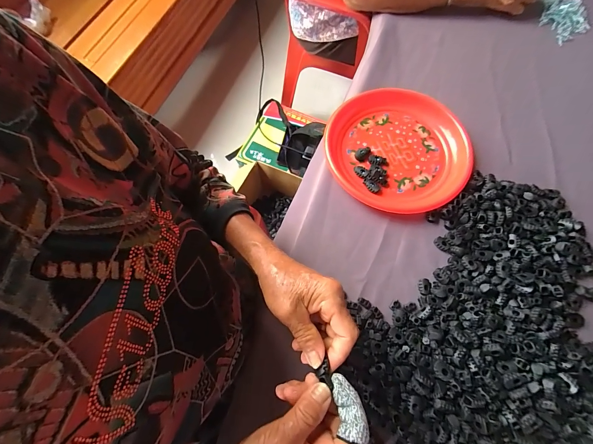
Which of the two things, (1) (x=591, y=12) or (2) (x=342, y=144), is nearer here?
(2) (x=342, y=144)

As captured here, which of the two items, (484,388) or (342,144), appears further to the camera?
(342,144)

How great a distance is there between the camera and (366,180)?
0.440m

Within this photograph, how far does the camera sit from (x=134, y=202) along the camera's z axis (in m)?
0.212

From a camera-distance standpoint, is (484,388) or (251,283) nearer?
(484,388)

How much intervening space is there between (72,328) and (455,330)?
0.372 metres

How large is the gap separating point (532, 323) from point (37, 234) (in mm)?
491

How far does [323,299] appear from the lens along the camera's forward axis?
0.243 metres

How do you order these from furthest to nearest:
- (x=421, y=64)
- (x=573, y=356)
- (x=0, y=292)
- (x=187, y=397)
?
(x=421, y=64)
(x=573, y=356)
(x=187, y=397)
(x=0, y=292)

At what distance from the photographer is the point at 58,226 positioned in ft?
0.499

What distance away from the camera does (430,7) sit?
574mm

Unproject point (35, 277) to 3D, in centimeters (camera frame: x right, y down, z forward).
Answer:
(-12.8, 2.7, 13.8)

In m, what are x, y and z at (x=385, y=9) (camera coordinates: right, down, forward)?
(0.187, -0.446, 0.585)

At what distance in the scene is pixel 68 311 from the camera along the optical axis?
150 millimetres

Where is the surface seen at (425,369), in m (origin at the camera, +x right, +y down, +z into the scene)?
(0.150, 0.172, 0.326)

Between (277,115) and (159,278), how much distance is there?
3.116 ft

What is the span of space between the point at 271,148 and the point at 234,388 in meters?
0.775

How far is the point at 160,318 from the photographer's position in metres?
0.211

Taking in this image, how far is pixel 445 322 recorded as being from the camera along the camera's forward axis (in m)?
0.355

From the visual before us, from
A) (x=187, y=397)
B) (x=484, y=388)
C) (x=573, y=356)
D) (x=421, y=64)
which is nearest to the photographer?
(x=187, y=397)

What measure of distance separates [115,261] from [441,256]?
392 millimetres

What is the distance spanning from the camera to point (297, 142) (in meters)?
0.975

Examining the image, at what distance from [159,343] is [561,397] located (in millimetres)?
423
